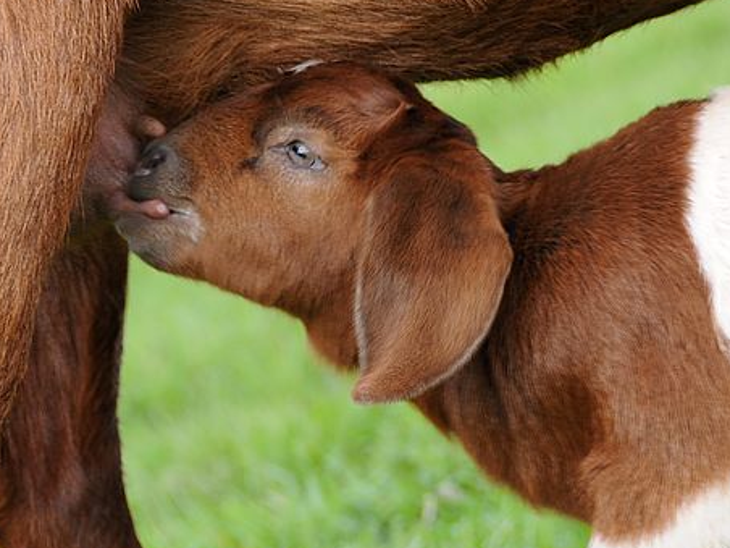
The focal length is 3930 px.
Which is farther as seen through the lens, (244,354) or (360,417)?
(244,354)

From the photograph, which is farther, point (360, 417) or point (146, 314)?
point (146, 314)

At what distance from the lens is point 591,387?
6570 mm

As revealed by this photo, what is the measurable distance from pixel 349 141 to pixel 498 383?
0.50 m

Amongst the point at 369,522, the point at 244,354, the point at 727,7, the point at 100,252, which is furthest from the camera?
the point at 727,7

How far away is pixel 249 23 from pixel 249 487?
5090 millimetres

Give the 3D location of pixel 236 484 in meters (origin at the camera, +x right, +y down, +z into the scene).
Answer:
(-0.39, 0.64, 11.98)

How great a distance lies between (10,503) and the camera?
7773mm

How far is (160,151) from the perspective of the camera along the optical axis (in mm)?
7009

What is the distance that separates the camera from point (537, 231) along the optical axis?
22.9ft

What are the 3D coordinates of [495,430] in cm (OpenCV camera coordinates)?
(23, 28, 696)

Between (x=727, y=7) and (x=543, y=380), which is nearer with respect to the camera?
(x=543, y=380)

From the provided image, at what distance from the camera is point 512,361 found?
6816mm

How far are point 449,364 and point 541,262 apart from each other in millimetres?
599

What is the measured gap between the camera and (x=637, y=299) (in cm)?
653

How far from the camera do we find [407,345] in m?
6.37

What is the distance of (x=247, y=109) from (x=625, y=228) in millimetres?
736

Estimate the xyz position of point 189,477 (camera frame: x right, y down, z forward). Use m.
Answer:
(-0.55, 0.64, 12.27)

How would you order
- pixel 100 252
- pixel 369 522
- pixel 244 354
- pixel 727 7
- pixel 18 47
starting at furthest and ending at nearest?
pixel 727 7
pixel 244 354
pixel 369 522
pixel 100 252
pixel 18 47

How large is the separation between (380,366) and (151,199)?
74 cm

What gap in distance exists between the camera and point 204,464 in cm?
1240

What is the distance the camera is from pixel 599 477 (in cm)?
648

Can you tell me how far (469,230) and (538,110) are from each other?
13.2 m
